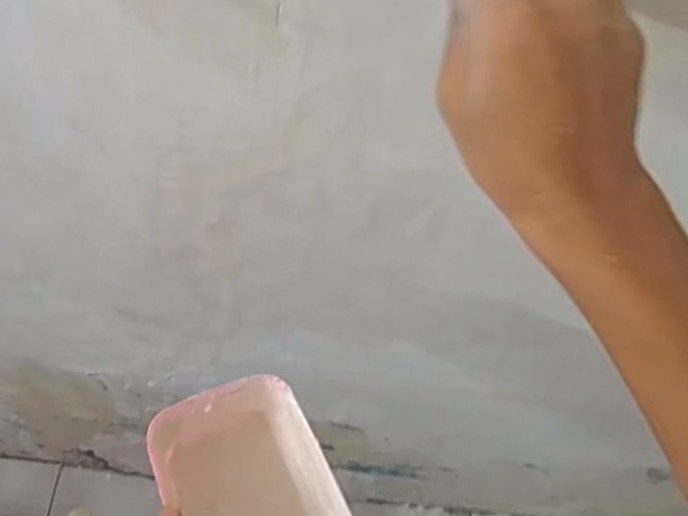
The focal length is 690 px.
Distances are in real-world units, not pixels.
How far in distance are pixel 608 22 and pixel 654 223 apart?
0.280 feet

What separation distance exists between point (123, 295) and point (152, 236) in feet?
0.456

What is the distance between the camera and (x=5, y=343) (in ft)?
3.024

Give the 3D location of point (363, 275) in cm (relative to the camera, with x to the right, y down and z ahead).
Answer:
(1.5, 1.9, 71.1)

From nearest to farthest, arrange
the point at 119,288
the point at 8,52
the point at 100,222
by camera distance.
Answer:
the point at 8,52 < the point at 100,222 < the point at 119,288

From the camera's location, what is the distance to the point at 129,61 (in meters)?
0.491

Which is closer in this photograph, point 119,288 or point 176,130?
point 176,130

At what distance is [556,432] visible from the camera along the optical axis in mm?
1088

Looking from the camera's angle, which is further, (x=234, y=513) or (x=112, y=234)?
(x=112, y=234)

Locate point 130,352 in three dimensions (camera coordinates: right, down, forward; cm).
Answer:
(-29.8, 13.1, 90.8)

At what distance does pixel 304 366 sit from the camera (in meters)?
0.910

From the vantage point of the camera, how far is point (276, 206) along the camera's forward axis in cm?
62.5

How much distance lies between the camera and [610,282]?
12.37 inches

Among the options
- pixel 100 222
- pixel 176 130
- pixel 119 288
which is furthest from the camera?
pixel 119 288

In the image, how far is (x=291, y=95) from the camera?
506 mm

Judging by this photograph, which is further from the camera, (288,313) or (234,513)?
(288,313)

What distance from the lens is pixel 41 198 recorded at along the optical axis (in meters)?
0.628

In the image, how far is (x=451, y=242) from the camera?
2.117 feet

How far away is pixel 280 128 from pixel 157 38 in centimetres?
11.4

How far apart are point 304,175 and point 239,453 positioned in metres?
0.234

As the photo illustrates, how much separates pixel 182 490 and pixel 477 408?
57.8cm

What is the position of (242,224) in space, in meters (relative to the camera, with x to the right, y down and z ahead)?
(-0.100, -0.031, 0.650)

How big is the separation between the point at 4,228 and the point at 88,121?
20.4 centimetres
